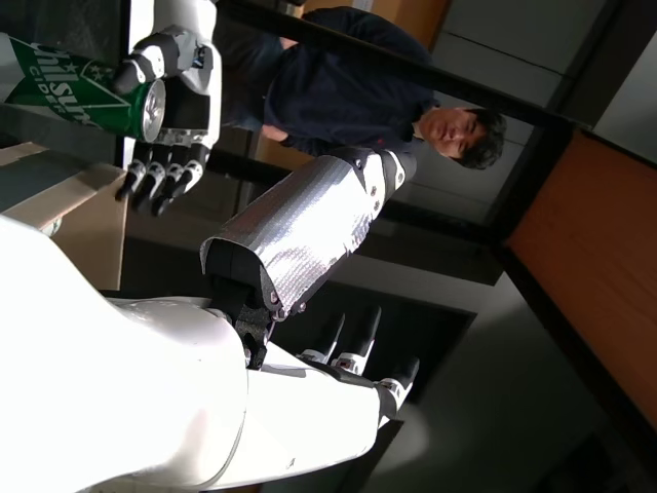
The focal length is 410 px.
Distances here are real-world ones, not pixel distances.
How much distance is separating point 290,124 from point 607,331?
0.993 metres

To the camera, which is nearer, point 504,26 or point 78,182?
point 78,182

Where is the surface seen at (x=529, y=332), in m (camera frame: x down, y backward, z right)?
(0.641, -3.071, 1.507)

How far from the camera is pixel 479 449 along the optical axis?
396.1 centimetres

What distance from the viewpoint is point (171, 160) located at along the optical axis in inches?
15.53

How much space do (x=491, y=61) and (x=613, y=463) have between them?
3.847 m

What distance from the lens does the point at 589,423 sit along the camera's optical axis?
12.682ft

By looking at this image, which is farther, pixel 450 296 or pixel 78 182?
pixel 450 296

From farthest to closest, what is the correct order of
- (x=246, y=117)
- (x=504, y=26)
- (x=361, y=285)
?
(x=361, y=285) > (x=504, y=26) > (x=246, y=117)

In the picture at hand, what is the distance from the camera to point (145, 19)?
61.0 cm

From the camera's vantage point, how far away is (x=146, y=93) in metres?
0.318

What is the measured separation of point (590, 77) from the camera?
224.3 cm

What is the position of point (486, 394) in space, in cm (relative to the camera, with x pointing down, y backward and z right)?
(127.3, -348.6, 133.6)

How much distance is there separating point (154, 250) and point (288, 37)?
198.7 cm

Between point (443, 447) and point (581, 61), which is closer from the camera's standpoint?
point (581, 61)

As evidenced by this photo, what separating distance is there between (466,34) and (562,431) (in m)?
3.740

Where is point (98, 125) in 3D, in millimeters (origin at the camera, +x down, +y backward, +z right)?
(-102, -331, -194)

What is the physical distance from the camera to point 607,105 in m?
2.091

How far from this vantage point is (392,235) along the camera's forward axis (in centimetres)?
279.4

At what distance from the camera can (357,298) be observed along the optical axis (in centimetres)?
283.0

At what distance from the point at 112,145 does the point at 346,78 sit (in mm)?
771

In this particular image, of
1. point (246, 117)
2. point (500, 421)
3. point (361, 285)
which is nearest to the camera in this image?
point (246, 117)

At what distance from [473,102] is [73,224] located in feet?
2.334
